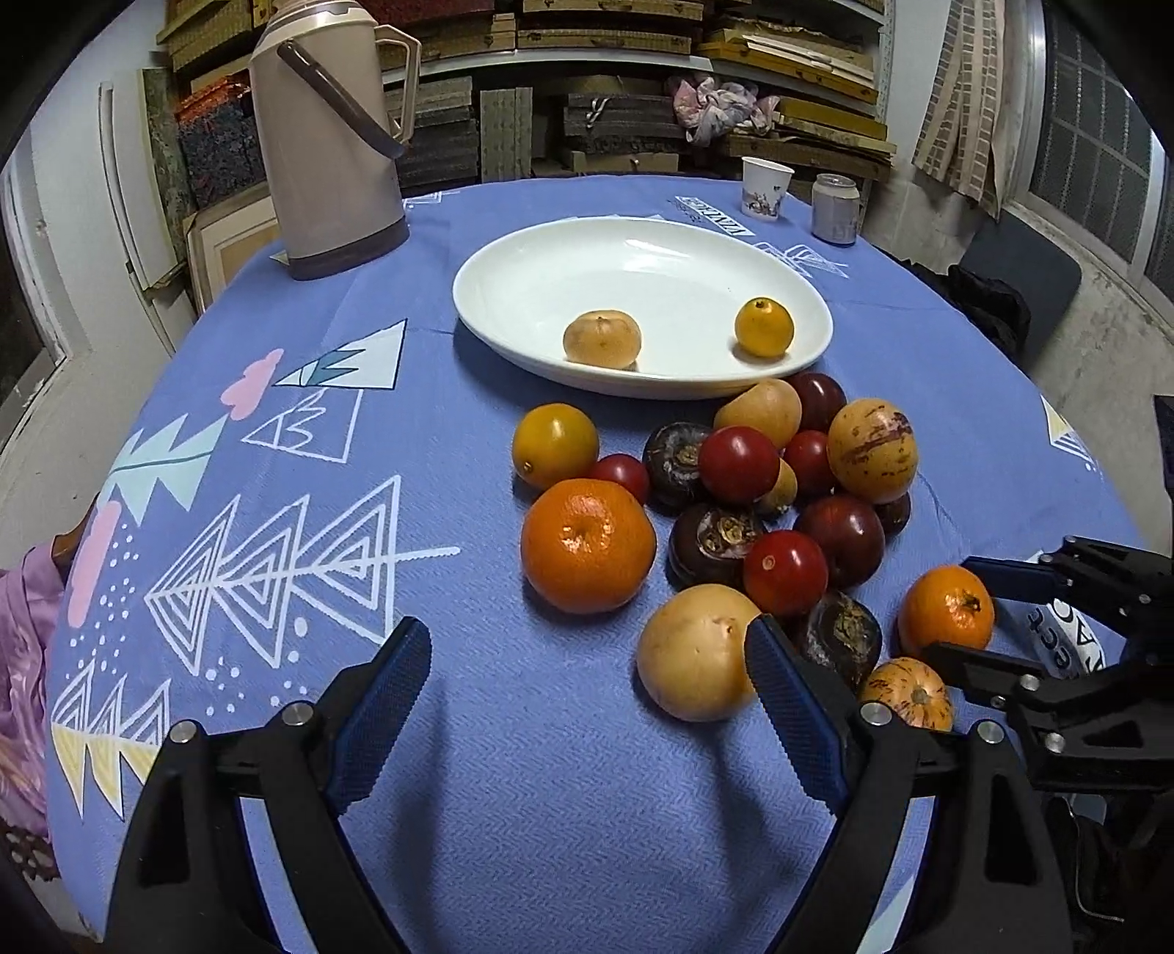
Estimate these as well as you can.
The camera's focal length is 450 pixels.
[request] Roughly where is the small orange citrus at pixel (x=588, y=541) relative to the camera, in centimetres? Use x forward, y left, z up for the axes and give x, y, z.
[reply] 14.4, 0.0, -1.4
